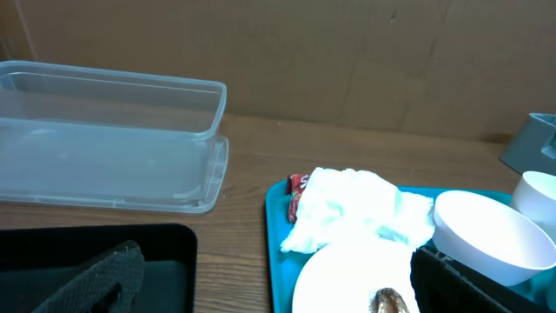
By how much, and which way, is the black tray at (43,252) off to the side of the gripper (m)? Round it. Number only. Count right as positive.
-0.21
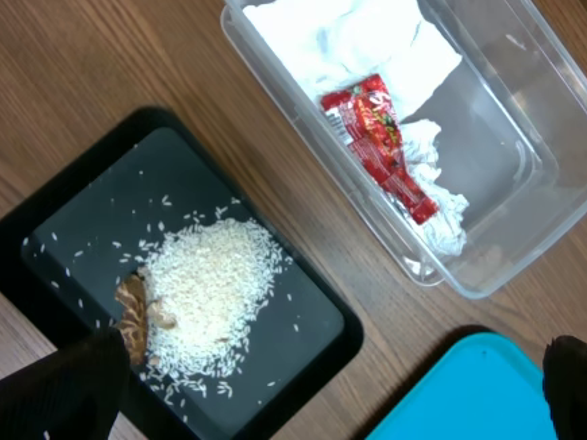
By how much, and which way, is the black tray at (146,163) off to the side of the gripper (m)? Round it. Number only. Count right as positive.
-0.17
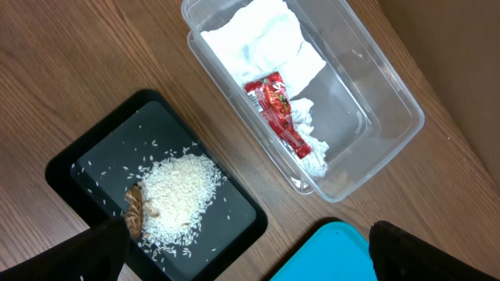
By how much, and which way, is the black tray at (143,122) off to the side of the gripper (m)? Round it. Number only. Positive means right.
-0.16
